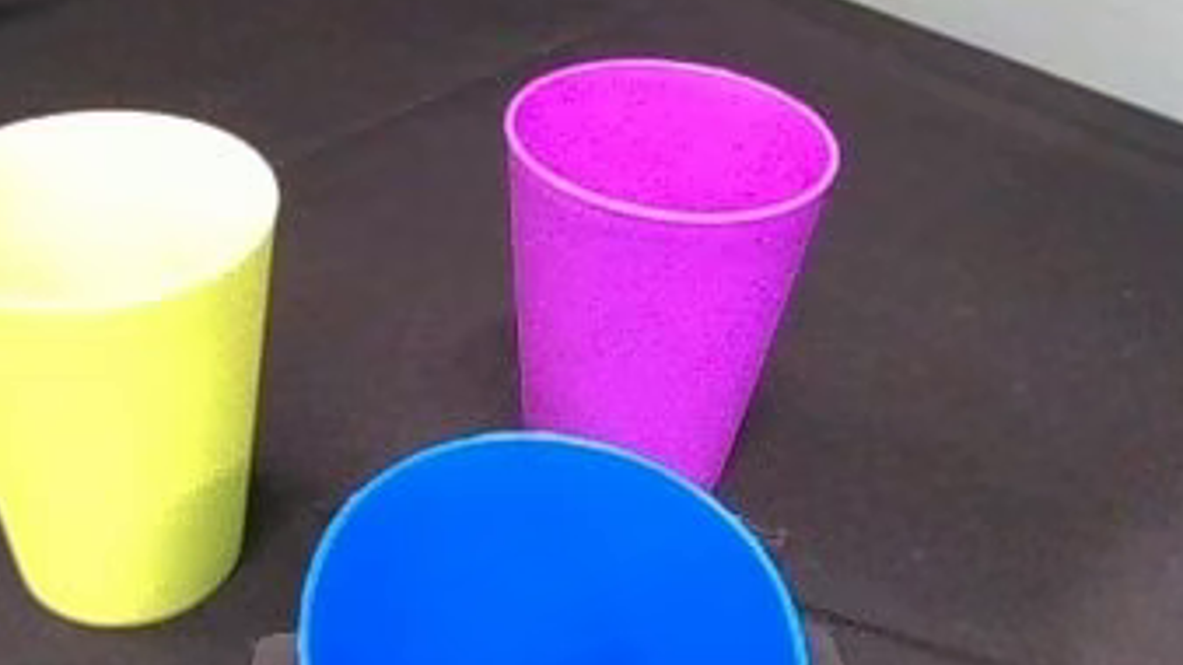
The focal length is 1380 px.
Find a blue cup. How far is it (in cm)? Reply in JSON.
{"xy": [554, 649], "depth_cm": 18.7}
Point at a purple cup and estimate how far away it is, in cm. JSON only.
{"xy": [670, 183], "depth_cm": 30.5}
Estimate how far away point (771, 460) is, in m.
0.310
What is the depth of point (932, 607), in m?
0.276
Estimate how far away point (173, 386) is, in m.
0.225
